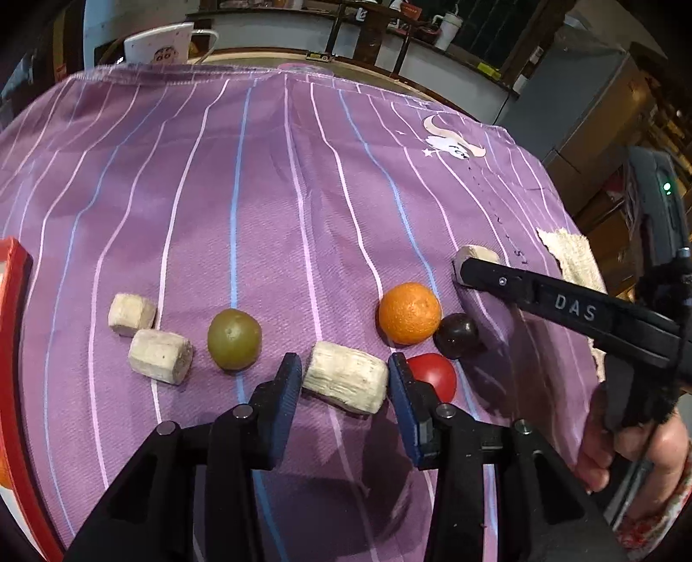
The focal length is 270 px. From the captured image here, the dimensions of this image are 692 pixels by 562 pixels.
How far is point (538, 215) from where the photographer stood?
0.310 meters

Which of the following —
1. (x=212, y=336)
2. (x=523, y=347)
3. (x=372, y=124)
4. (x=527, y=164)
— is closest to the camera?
(x=212, y=336)

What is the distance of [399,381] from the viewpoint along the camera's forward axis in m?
0.097

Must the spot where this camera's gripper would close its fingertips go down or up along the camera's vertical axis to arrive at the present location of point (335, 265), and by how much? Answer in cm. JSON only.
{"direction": "up", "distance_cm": 4.9}

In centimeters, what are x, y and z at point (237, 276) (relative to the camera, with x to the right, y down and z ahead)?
(-5.8, -0.8, 13.5)

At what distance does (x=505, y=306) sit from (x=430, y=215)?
9.6 centimetres

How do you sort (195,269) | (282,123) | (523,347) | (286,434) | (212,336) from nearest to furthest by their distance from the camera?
1. (286,434)
2. (212,336)
3. (195,269)
4. (523,347)
5. (282,123)

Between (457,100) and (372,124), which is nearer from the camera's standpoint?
(372,124)

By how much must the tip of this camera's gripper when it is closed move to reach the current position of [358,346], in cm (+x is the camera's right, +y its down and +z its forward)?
(0.7, -0.6, 0.7)

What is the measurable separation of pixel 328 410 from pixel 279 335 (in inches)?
1.74

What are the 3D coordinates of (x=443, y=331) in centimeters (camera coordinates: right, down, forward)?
(5.6, 2.3, 14.4)

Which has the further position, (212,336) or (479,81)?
(479,81)

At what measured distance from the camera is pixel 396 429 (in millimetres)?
121

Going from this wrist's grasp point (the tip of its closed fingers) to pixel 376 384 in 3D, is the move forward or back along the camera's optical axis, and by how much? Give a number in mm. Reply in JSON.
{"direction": "back", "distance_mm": 23}

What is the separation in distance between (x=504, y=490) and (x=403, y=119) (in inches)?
15.52

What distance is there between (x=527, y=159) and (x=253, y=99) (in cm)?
46.3

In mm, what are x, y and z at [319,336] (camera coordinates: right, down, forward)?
(-13, 23, 134)

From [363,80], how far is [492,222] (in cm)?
37.5

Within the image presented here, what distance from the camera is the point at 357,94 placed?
30.5cm

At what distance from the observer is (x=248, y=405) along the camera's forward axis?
0.261 ft

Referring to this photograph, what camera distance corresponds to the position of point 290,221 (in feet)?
0.523

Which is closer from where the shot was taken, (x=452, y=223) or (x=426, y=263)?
(x=426, y=263)

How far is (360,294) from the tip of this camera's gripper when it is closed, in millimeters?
39

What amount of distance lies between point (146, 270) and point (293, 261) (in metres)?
0.087

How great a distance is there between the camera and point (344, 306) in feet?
0.476

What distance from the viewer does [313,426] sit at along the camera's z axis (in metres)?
0.112

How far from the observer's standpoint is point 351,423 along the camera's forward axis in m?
0.117
